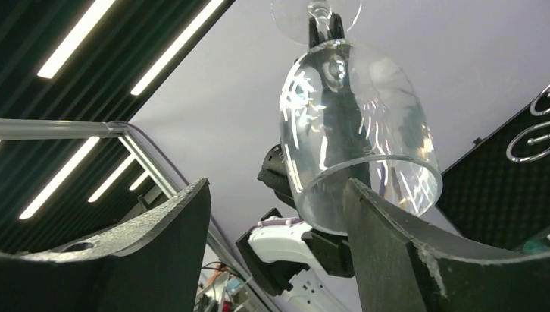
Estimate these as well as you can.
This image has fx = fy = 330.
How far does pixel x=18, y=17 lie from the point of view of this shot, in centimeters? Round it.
about 168 centimeters
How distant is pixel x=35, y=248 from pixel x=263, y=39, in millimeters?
about 3889 millimeters
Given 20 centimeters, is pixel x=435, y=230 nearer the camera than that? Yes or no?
yes
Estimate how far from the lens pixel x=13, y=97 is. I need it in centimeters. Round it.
about 200 centimeters
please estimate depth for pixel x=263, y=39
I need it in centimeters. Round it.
about 85 centimeters
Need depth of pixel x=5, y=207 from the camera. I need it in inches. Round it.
about 109 inches
